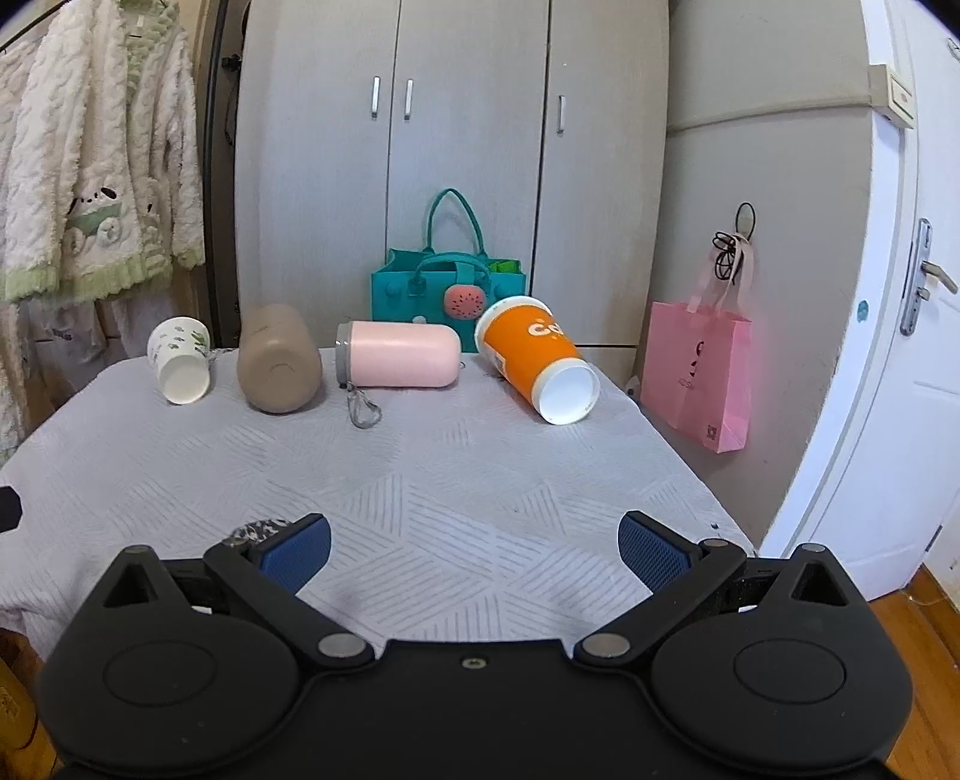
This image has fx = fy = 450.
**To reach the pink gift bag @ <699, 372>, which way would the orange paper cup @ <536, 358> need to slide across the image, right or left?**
right

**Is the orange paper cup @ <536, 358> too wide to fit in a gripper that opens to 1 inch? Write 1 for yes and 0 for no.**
1

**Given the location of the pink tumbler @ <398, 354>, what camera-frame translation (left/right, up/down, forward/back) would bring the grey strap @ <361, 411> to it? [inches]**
1.1 inches right, 2.0 inches up, 1.0 inches forward

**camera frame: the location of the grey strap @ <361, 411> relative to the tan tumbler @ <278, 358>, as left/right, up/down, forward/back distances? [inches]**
2.4 inches right, 1.7 inches down, 1.6 inches forward

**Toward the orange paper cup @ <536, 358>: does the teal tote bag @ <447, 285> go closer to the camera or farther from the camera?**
closer

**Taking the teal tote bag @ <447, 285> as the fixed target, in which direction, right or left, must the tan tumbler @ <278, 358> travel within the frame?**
right

